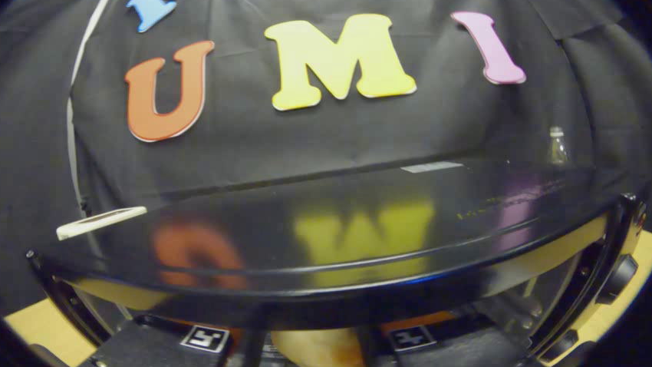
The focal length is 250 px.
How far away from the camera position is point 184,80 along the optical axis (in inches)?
21.83

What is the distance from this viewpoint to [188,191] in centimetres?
57.1

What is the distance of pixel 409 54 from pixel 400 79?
100 mm

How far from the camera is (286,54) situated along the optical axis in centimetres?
55.2

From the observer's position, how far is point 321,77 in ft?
1.82

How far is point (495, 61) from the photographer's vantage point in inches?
20.30

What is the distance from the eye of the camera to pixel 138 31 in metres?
0.53

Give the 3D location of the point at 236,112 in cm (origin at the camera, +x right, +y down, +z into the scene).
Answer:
(-22.0, -19.8, 55.9)

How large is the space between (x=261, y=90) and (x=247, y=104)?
53 millimetres

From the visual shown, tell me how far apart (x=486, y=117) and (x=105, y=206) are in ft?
3.93

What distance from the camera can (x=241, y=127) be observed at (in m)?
0.56

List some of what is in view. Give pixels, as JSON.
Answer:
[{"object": "golden bread roll", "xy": [319, 355]}]

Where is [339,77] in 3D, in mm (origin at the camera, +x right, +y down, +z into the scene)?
(36, -291, 554)

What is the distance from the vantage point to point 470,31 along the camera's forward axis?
0.52m

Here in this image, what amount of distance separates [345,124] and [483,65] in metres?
0.47
